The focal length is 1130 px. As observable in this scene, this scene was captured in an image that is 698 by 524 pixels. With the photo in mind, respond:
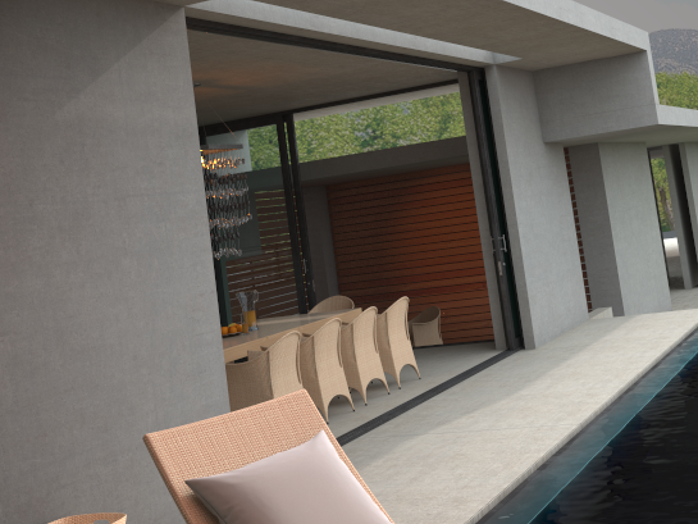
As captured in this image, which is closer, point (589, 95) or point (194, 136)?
point (194, 136)

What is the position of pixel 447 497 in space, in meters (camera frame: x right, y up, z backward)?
(0.60, -1.40, -7.09)

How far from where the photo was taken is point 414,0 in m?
8.26

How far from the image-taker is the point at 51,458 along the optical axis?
616cm

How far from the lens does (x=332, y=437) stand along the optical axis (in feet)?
14.0

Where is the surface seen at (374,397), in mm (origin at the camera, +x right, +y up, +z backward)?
(258, -1270, -11159)

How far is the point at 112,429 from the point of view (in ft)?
21.6

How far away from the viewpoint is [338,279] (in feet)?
62.7

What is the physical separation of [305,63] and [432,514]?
17.5ft

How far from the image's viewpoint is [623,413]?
8706mm

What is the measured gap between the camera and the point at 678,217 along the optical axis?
75.5ft

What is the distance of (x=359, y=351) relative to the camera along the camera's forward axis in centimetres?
1087

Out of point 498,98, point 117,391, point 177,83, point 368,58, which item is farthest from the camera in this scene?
point 498,98

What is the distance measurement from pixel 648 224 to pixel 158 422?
44.2 feet

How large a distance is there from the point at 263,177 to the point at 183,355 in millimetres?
8275

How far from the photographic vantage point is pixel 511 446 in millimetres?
8188

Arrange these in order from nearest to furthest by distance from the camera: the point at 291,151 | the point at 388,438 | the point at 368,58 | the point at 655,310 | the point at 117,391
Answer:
the point at 117,391
the point at 388,438
the point at 368,58
the point at 291,151
the point at 655,310

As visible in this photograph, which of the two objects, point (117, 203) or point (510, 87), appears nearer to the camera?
point (117, 203)

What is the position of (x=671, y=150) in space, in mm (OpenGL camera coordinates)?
(6757, 2276, -23227)

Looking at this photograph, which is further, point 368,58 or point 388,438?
point 368,58

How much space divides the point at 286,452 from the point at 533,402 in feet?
19.6

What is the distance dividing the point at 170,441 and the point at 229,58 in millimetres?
6476

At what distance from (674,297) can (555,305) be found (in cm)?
879
